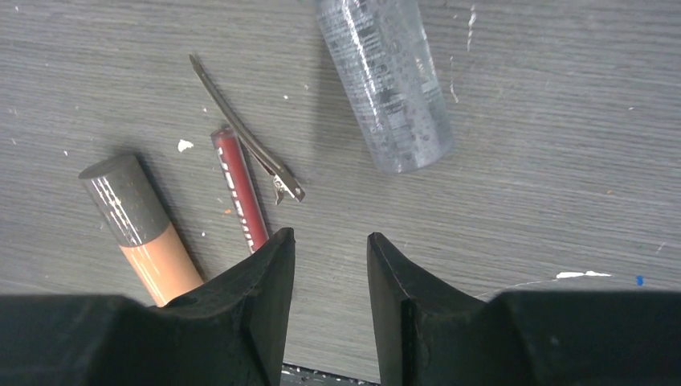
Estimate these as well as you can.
Q: How far apart, point to point, are the surface at (106, 46) and the surface at (612, 265)? Reply in plain English.
A: That's roughly 28.5 centimetres.
Q: Distance, the surface at (316, 75) to the surface at (363, 15)? Reply in plain English.
A: Around 5.0 centimetres.
Q: Distance of the surface at (560, 85) relative to the surface at (521, 100)? Reply in plain English.
A: About 1.5 centimetres apart.
Q: I'd like the distance from the camera to the surface at (316, 75). Reply in plain English.
A: Roughly 15.9 centimetres from the viewpoint.
Q: For this image, determine the depth of the surface at (40, 246). Reply in plain English.
A: Maybe 26.6 centimetres.
Q: Between the surface at (106, 46) and the surface at (363, 15), which is nearer the lens? Reply in plain English.
A: The surface at (363, 15), it seems.
Q: For this image, determine the depth of the surface at (560, 85). Reply in plain English.
A: Around 14.3 centimetres.
